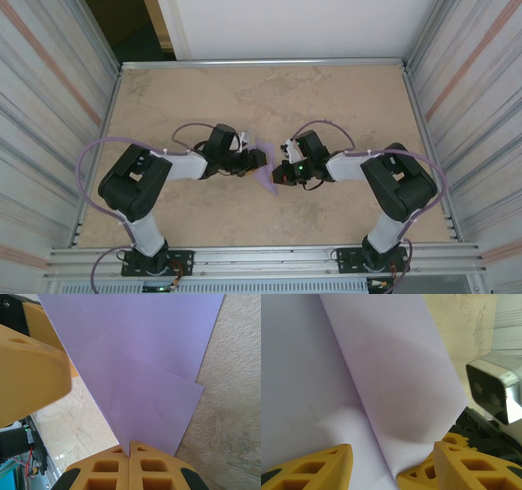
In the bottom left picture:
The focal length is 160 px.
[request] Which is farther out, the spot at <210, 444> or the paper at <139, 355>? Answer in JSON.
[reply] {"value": "paper at <139, 355>"}
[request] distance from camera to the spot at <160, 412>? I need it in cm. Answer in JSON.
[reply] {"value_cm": 9.2}
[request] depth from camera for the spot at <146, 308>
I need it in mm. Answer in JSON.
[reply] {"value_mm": 90}
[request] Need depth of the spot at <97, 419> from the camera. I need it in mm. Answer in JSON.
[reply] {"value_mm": 153}
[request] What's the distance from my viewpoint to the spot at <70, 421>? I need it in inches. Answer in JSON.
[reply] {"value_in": 8.1}
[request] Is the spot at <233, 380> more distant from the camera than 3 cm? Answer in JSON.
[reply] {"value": true}
